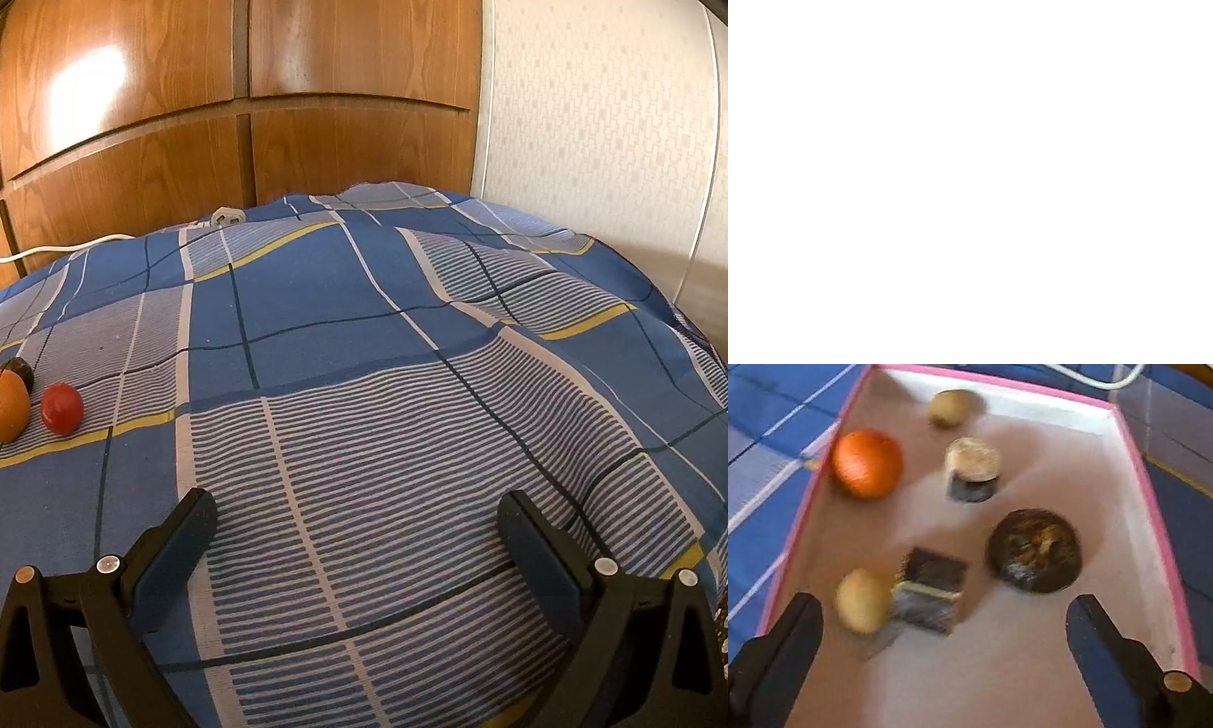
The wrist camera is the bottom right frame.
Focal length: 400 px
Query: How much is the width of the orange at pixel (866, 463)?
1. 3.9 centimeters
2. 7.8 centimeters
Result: 1
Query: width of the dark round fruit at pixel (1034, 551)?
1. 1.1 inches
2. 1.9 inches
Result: 2
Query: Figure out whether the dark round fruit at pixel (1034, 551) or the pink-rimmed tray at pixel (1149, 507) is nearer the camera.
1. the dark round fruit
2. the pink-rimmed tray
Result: 1
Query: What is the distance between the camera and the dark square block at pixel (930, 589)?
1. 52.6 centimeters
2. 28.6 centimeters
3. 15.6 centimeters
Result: 3
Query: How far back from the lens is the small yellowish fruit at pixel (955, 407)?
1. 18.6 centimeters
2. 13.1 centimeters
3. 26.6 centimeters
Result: 3
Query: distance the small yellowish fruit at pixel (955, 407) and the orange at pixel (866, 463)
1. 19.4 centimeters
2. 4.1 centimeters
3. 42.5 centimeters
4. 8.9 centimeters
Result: 4
